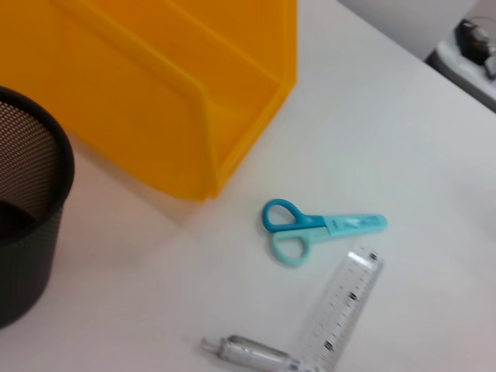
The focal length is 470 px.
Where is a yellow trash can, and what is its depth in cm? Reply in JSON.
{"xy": [171, 85], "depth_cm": 24.6}
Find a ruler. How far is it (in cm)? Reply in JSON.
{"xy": [319, 346], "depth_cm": 30.9}
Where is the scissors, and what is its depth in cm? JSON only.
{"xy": [311, 230], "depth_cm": 36.3}
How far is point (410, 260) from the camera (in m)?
0.398
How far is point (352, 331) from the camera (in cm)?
33.2
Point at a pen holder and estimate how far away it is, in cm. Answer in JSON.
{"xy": [36, 160], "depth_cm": 23.1}
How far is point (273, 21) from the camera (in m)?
0.336
